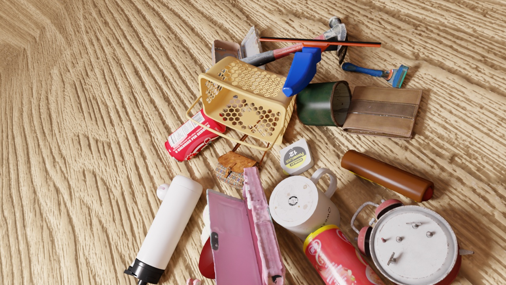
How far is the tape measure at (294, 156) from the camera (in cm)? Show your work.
Endpoints: (281, 167), (310, 151)
True size ≈ 6.5 cm
Size in pixels = √((310 − 281)² + (167 − 151)²) = 33 px
Focal length ≈ 360 px
Distance from the camera = focal length × true size / size in pixels = 360 × 6.5 / 33 = 70.9 cm
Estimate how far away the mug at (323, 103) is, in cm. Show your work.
Endpoints: (295, 103), (350, 103)
True size ≈ 10.4 cm
Size in pixels = 350 − 295 = 55 px
Distance from the camera = focal length × true size / size in pixels = 360 × 10.4 / 55 = 68.1 cm
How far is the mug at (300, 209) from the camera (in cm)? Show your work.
Endpoints: (303, 176), (303, 241)
True size ≈ 10.6 cm
Size in pixels = 241 − 176 = 65 px
Distance from the camera = focal length × true size / size in pixels = 360 × 10.6 / 65 = 58.7 cm
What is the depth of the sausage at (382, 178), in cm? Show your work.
Endpoints: (342, 157), (432, 195)
True size ≈ 15.7 cm
Size in pixels = √((432 − 342)² + (195 − 157)²) = 98 px
Distance from the camera = focal length × true size / size in pixels = 360 × 15.7 / 98 = 57.7 cm
